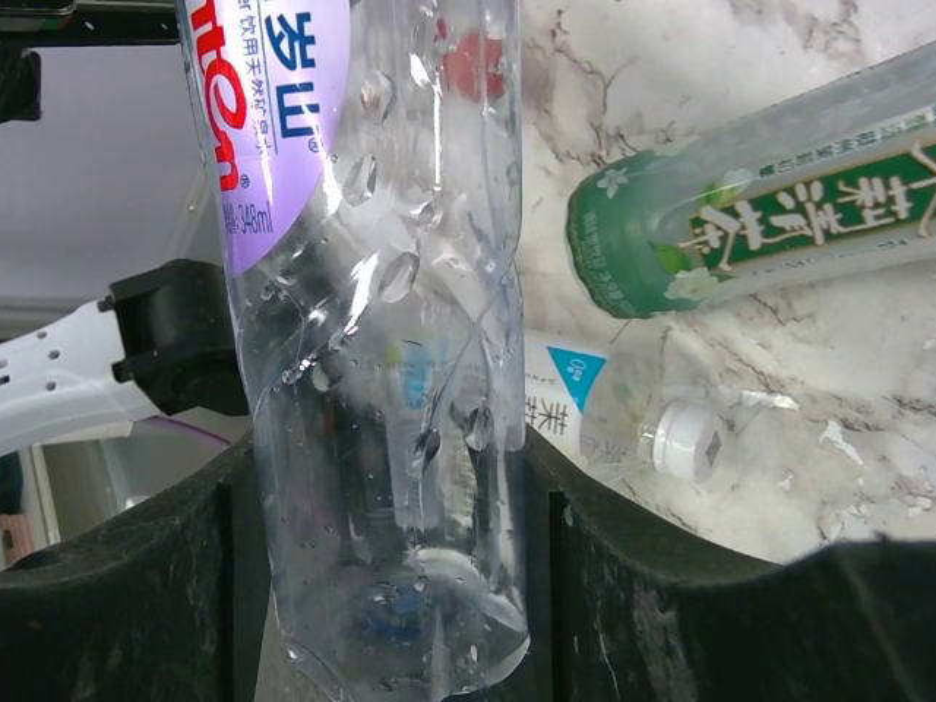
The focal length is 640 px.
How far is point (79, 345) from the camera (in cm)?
35.7
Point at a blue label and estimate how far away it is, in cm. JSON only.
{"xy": [576, 364], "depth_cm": 26.0}
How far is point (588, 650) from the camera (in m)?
0.081
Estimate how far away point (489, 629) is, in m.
0.111
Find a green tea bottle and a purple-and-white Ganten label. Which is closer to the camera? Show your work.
Green tea bottle: at (865, 179), depth: about 17.9 cm
Purple-and-white Ganten label: at (271, 44), depth: about 9.2 cm
Compare the depths: 9.2 < 17.9
Answer: purple-and-white Ganten label
